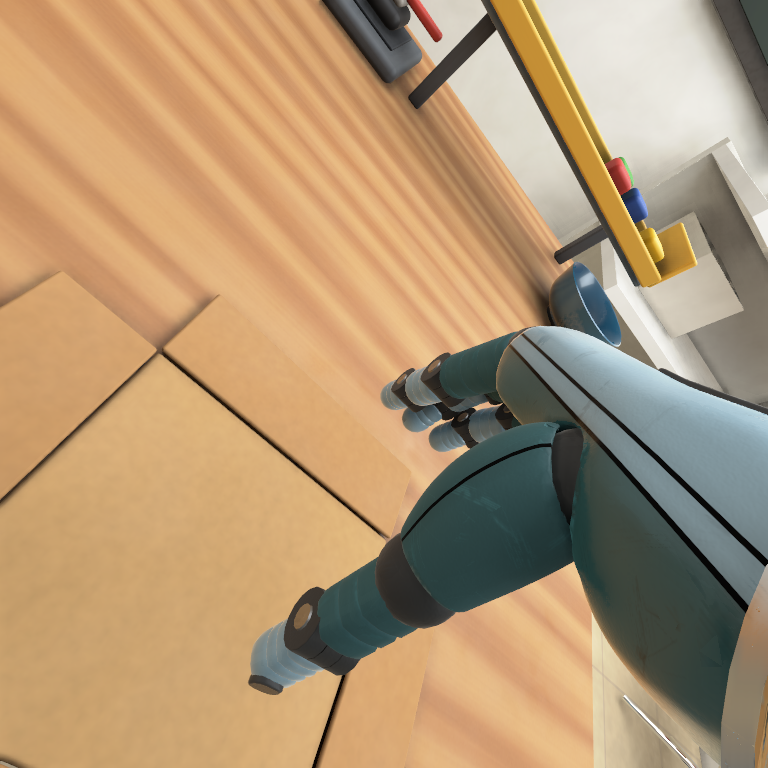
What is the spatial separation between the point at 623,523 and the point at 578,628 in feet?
1.286

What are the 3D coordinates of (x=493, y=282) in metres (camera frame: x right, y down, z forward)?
(0.124, -0.115, 0.526)

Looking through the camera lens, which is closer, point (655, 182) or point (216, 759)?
point (216, 759)

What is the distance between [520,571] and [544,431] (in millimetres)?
24

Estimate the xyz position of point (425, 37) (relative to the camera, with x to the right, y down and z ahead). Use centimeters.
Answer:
(21.4, -178.5, 239.8)

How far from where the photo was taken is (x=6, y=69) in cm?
21.9

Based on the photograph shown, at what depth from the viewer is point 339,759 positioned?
0.661ft

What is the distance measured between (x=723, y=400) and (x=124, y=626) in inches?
7.66

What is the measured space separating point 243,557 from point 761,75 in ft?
9.564

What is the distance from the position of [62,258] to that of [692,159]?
9.305ft

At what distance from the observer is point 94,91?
0.816 ft

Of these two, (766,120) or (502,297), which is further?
(766,120)

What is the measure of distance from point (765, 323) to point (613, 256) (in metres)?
1.215

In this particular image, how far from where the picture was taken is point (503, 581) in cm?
8.0

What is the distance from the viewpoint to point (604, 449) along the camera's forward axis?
69 millimetres

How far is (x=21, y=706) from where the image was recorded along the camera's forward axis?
0.468ft

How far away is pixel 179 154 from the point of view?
274mm

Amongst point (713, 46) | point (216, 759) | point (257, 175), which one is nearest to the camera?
point (216, 759)

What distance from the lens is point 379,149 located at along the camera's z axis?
0.452 meters

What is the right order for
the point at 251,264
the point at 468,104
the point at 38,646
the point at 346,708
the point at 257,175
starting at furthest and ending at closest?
1. the point at 468,104
2. the point at 257,175
3. the point at 251,264
4. the point at 346,708
5. the point at 38,646

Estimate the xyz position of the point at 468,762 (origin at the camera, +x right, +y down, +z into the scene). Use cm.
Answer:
(4.7, 20.8, 25.6)

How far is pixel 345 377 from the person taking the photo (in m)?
0.301

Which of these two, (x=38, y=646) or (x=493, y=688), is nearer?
(x=38, y=646)
